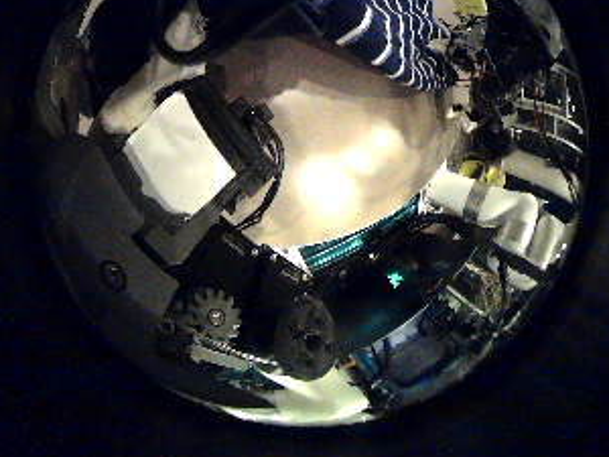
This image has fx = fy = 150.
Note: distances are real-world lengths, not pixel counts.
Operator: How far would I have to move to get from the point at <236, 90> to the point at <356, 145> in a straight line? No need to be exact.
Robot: roughly 14 centimeters
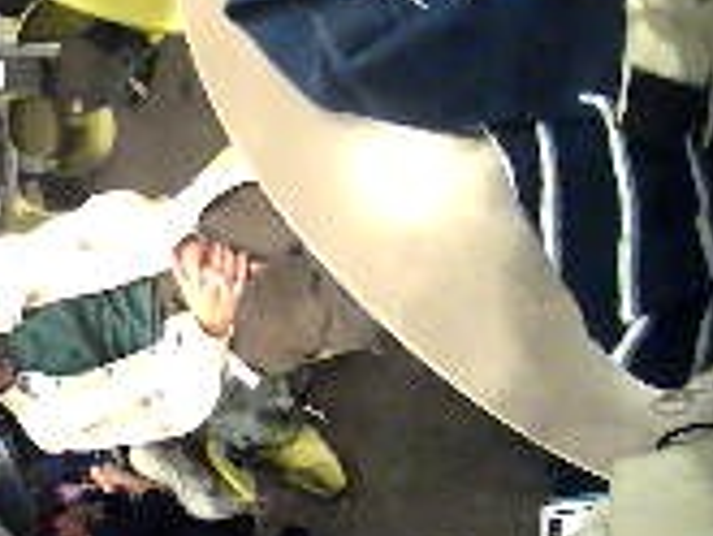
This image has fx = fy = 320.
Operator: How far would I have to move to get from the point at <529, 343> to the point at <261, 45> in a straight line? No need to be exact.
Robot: roughly 22 centimeters
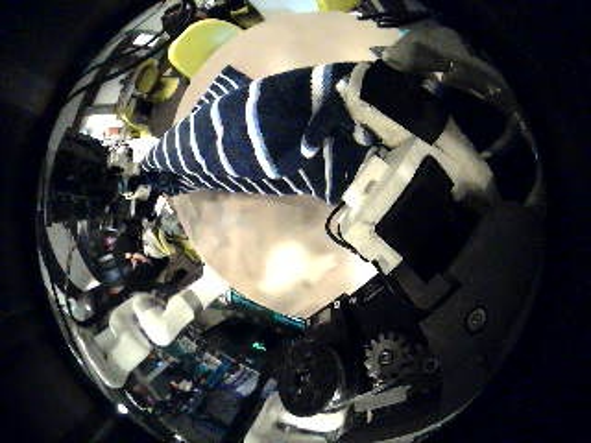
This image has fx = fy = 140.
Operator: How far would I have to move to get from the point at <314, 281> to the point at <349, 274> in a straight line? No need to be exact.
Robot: roughly 7 centimeters
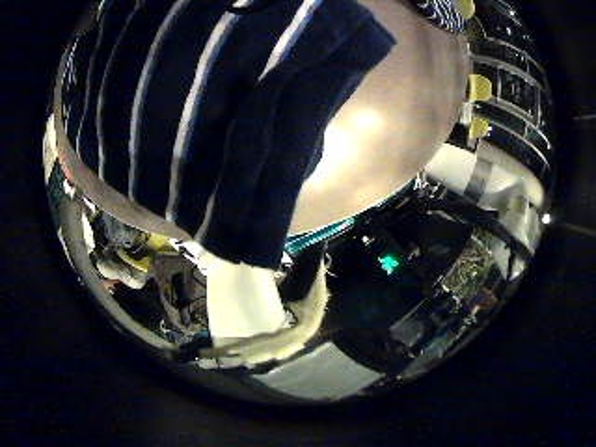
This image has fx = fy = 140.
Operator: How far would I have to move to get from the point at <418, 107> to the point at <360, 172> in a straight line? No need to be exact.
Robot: roughly 8 centimeters
